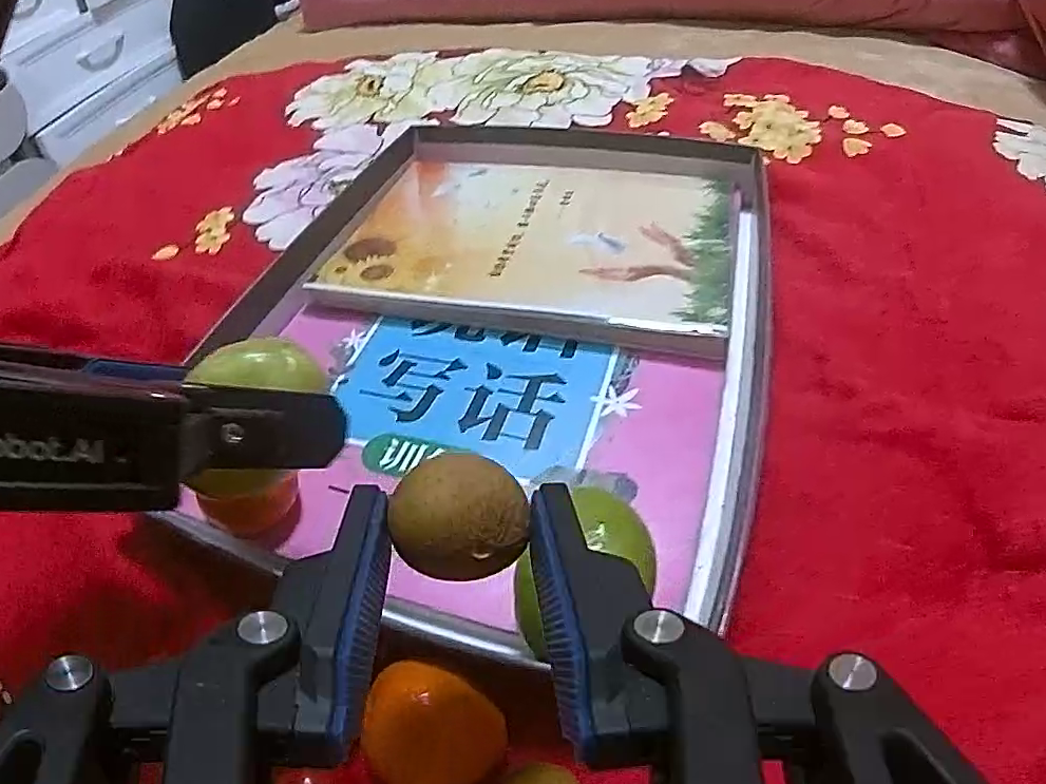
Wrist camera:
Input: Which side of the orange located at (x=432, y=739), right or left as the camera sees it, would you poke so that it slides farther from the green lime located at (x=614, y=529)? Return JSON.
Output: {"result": "right"}
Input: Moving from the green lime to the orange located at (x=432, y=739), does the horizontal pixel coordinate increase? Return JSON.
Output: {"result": "no"}
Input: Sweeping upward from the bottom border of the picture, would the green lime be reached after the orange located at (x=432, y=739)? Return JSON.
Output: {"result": "yes"}
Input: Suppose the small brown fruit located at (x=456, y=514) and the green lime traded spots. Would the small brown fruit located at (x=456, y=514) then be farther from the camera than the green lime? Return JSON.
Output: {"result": "yes"}
